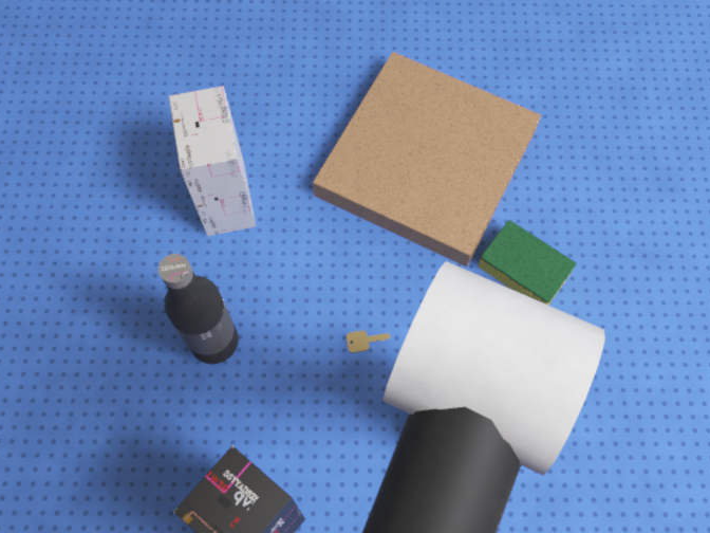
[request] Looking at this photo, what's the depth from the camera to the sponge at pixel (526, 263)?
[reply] 101.1 centimeters.
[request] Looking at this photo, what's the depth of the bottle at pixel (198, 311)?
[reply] 85.7 centimeters.
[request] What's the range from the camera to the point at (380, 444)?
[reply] 96.1 centimeters.
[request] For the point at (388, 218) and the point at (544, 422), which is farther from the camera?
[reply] The point at (388, 218).
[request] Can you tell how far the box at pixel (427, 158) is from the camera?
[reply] 106.2 centimeters.
